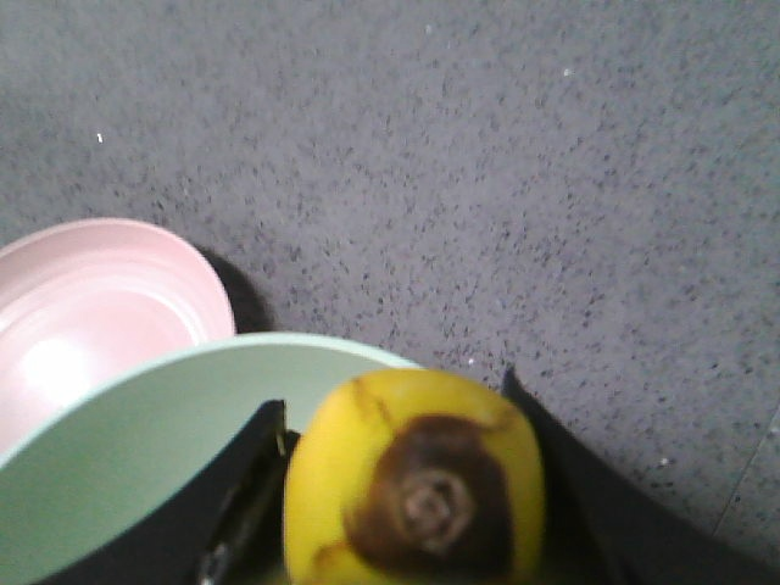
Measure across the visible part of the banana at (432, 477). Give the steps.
Real size ≈ 3.4 cm
Opposite edges: (287, 477), (542, 477)
Size in the image = 542 - 287 = 255 px
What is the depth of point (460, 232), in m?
0.294
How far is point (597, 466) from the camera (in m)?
0.080
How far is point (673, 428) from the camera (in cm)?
22.9
